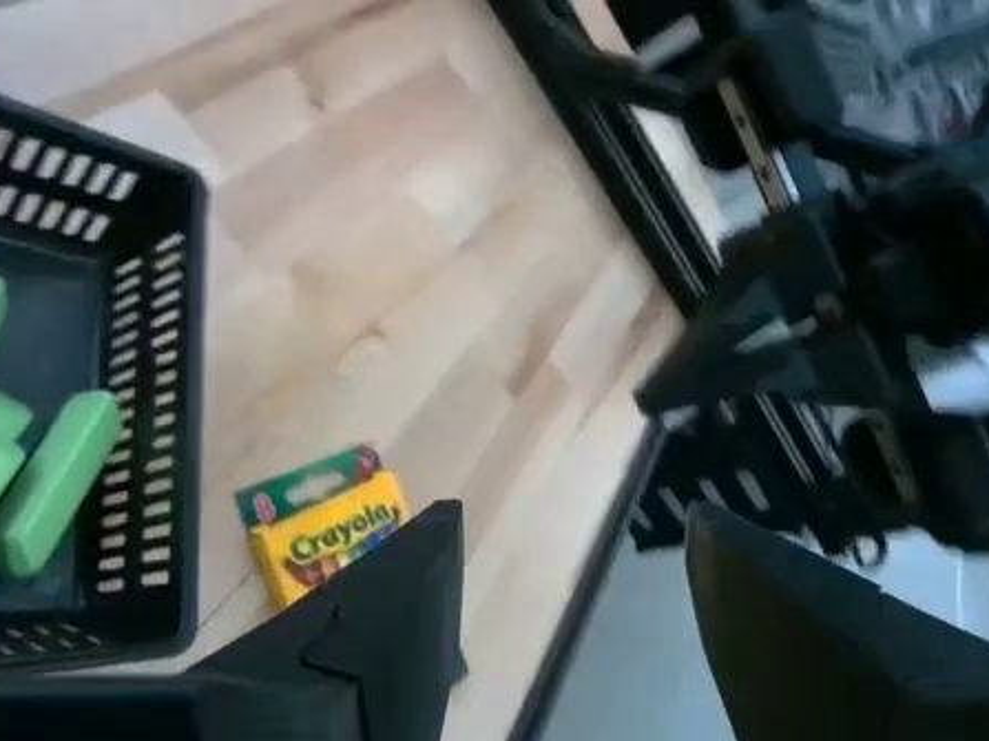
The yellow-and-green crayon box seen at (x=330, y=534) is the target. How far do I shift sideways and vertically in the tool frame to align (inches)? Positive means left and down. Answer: [+3.3, +3.7]
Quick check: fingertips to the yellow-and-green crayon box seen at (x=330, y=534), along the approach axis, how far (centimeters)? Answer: 15.9
